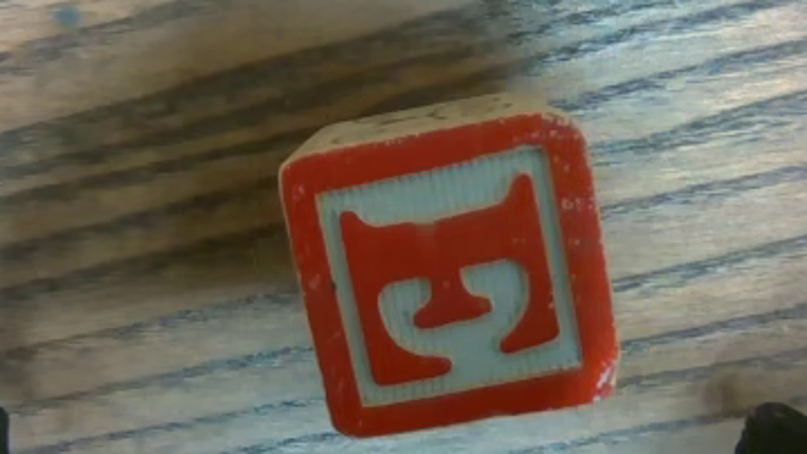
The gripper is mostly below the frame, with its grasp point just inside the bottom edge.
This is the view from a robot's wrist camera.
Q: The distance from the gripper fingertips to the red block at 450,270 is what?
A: around 1.4 inches
